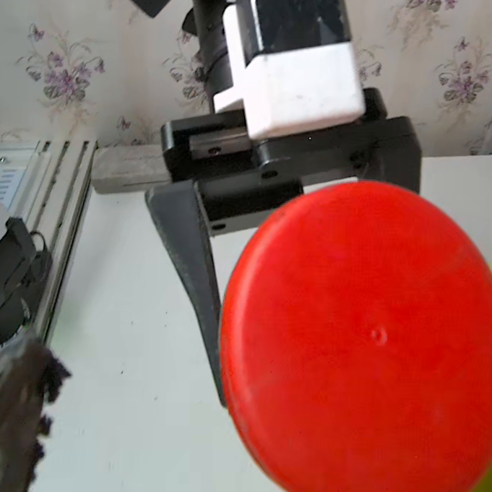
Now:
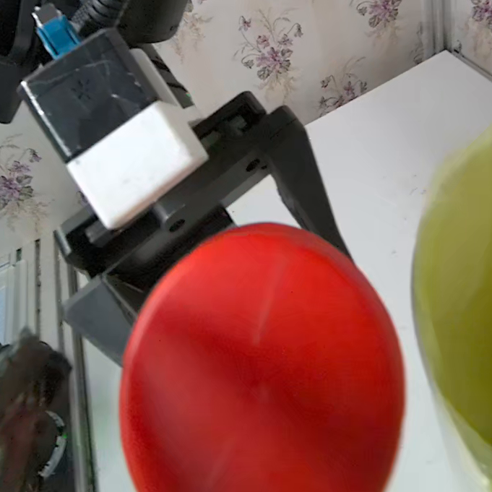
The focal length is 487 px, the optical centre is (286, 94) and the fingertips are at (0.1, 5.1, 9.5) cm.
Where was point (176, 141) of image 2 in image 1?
[353, 84]
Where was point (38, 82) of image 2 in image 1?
out of view
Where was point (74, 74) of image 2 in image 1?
out of view
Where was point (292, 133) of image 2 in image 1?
[408, 145]
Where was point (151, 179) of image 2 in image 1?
[320, 106]
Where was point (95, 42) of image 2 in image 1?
out of view
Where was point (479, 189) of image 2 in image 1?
out of view
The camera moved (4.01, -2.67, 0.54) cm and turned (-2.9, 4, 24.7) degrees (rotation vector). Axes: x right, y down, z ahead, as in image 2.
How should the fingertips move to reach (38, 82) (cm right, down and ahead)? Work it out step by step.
Same point in image 1: out of view, so can't triangulate
Estimated depth ≈ 13.5 cm
Right of the camera = (x - centre x) * depth / focal length = (38 - 286) * 13.5 / 487 = -6.9 cm
Down from the camera = (y - centre y) * depth / focal length = (82 - 94) * 13.5 / 487 = -0.3 cm
Offset = (right, down, depth) - fingertips = (-6.9, -0.3, 13.5) - (0.1, 5.1, 9.5) = (-7.0, -5.4, 4.0) cm
Would the fingertips close on that exact spot? no
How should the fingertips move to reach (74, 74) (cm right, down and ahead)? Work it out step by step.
Same point in image 1: out of view, so can't triangulate
Estimated depth ≈ 13.7 cm
Right of the camera = (x - centre x) * depth / focal length = (74 - 286) * 13.7 / 487 = -6.0 cm
Down from the camera = (y - centre y) * depth / focal length = (74 - 94) * 13.7 / 487 = -0.6 cm
Offset = (right, down, depth) - fingertips = (-6.0, -0.6, 13.7) - (0.1, 5.1, 9.5) = (-6.1, -5.7, 4.2) cm
Would the fingertips close on that exact spot? no
